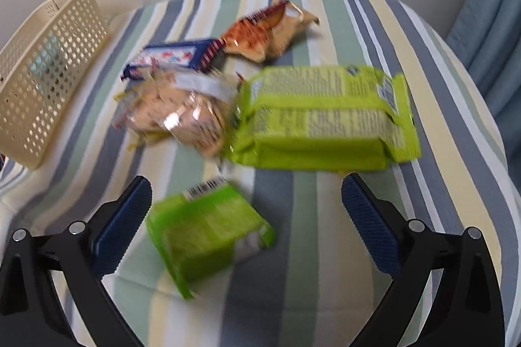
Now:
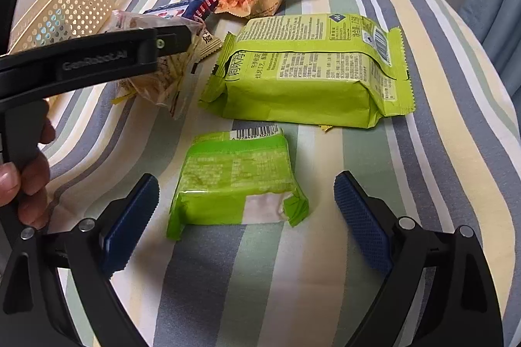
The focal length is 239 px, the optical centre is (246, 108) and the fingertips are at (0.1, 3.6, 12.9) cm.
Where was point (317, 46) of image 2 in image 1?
[339, 102]
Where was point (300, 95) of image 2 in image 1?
[325, 148]
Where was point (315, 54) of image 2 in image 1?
[337, 110]
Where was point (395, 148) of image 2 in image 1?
[402, 185]
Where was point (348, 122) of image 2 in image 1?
[362, 167]
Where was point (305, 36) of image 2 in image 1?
[326, 91]
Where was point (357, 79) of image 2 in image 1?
[377, 136]
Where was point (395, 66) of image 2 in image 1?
[401, 114]
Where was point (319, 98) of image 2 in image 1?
[341, 150]
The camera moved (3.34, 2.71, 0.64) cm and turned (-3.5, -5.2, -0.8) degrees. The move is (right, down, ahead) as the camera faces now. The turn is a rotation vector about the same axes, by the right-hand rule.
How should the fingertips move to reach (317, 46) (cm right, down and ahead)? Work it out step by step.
Same point in image 1: (339, 102)
Lens distortion: small
Corrected for the turn = (339, 102) rotated by (3.5, 5.2, 0.8) degrees = (366, 88)
Parallax in x = 366 − 317 = 49 px
Pixels from centre = 366 − 246 = 120 px
Depth = (focal length × move right − pixels from centre × move ahead) ÷ parallax = (239 × 3.34 − 120 × 0.64) ÷ 49 = (798.26 − 76.8) ÷ 49 = 721.46 ÷ 49 = 14.7 cm
Right of the camera ≈ 4.6 cm
Down from the camera ≈ -4.1 cm
From the fingertips = (right, down, depth) − fingertips = (4.6, -4.1, 14.7) − (0.1, 3.6, 12.9) = (4.5, -7.7, 1.8) cm
Between the fingers? no
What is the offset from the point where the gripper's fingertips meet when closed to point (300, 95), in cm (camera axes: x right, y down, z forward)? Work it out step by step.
Same point in image 1: (325, 148)
Lens distortion: small
Corrected for the turn = (325, 148) rotated by (3.5, 5.2, 0.8) degrees = (349, 136)
Parallax in x = 349 − 300 = 49 px
Pixels from centre = 349 − 246 = 103 px
Depth = (focal length × move right − pixels from centre × move ahead) ÷ parallax = (239 × 3.34 − 103 × 0.64) ÷ 49 = (798.26 − 65.92) ÷ 49 = 732.34 ÷ 49 = 14.9 cm
Right of the camera = (x − centre x) × depth ÷ focal length = (300 − 246) × 14.9 ÷ 239 = 3.4 cm
Down from the camera = (y − centre y) × depth ÷ focal length = (95 − 108) × 14.9 ÷ 239 = -0.8 cm
From the fingertips = (right, down, depth) − fingertips = (3.4, -0.8, 14.9) − (0.1, 3.6, 12.9) = (3.3, -4.4, 2.0) cm
Between the fingers? no
